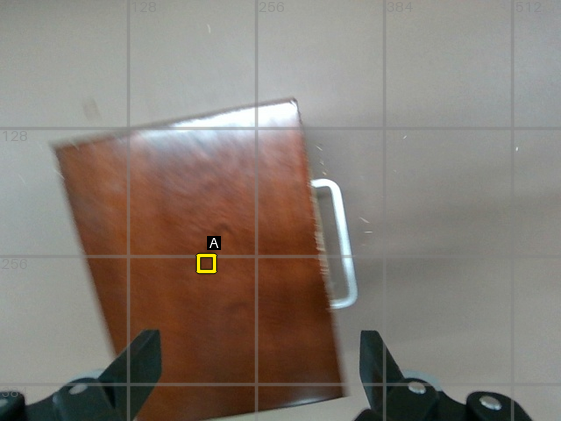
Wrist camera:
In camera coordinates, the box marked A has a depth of 37 centimetres.
